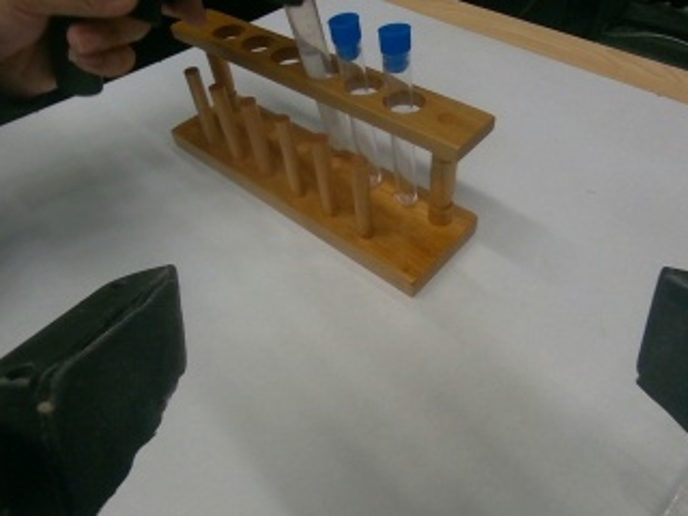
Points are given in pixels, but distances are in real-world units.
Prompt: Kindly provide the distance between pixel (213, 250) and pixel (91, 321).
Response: 24 cm

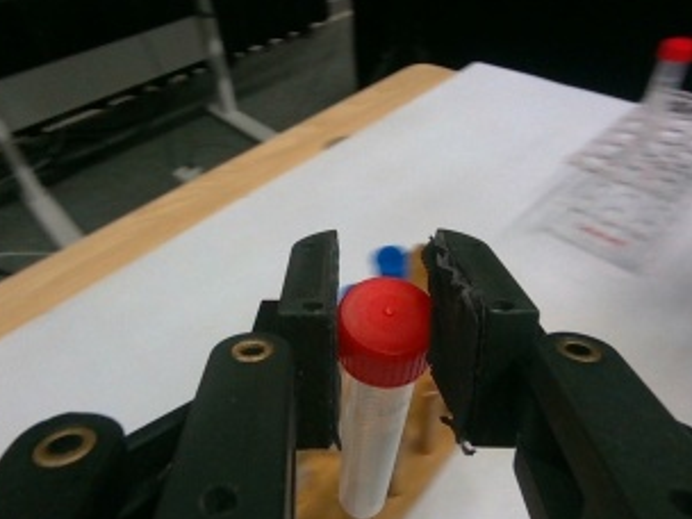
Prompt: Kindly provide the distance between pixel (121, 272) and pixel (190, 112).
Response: 175 cm

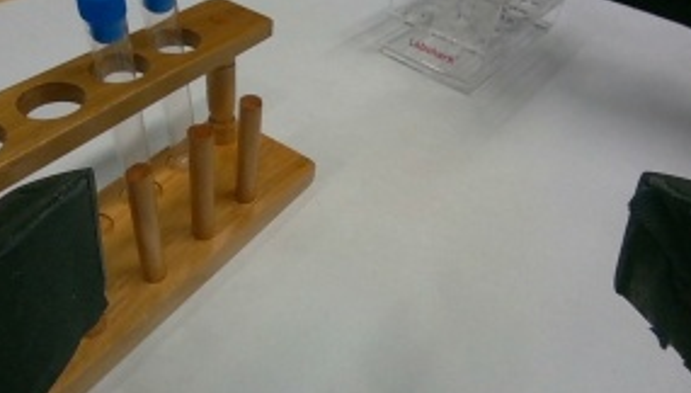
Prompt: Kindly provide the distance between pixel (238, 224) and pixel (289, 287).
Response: 4 cm

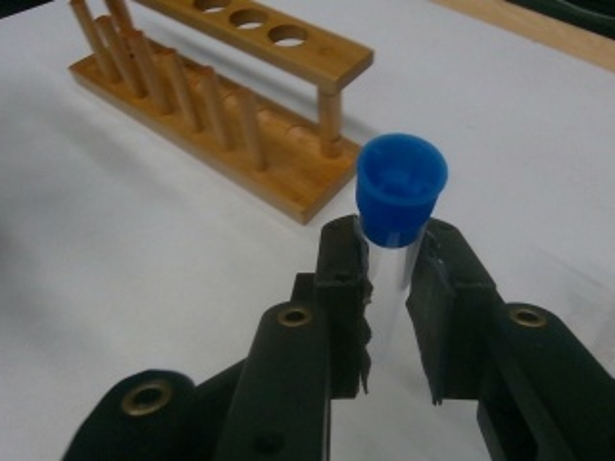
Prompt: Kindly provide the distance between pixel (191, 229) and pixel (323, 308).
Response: 20 cm

